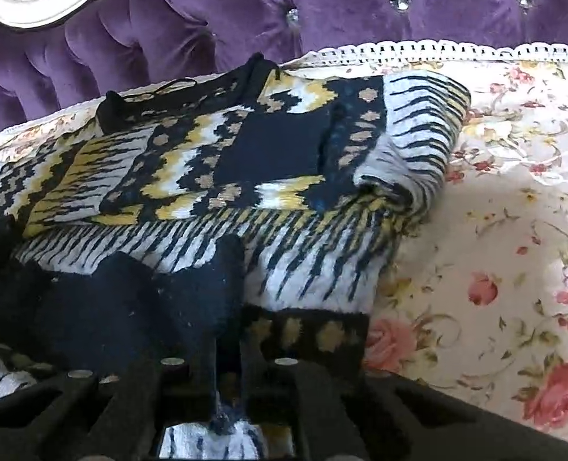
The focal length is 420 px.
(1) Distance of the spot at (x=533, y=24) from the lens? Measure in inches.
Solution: Approximately 10 in.
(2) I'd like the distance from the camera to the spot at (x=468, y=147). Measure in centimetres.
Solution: Around 21 cm.
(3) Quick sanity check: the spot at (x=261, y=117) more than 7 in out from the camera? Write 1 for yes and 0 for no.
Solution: 1
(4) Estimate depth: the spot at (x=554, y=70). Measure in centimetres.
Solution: Estimated at 23 cm.
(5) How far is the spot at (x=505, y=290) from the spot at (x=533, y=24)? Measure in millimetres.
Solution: Around 232 mm.
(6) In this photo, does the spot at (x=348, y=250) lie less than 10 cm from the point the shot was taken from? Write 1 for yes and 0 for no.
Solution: 0
